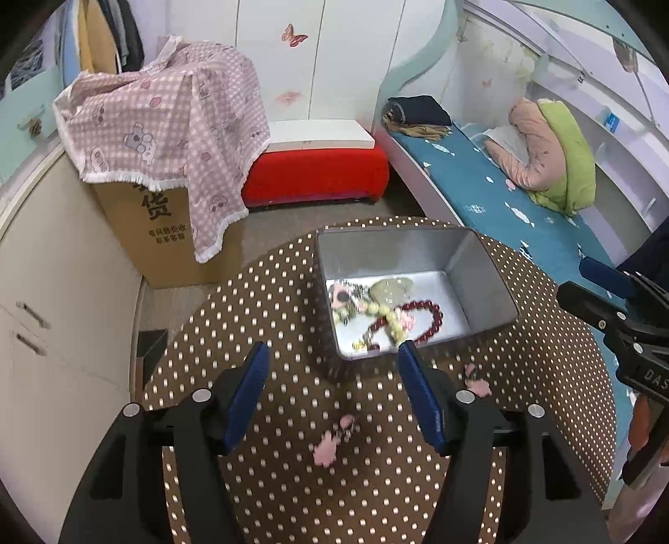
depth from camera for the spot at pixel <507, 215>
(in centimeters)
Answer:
roughly 87.7 cm
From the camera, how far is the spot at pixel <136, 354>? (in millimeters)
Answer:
roughly 798 mm
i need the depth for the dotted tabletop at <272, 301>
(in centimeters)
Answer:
roughly 22.5 cm
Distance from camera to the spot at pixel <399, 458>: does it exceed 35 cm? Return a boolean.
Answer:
false
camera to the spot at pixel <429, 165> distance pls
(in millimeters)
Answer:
roughly 997 mm
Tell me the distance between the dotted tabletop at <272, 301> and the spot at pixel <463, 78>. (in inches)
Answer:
roughly 70.0 in
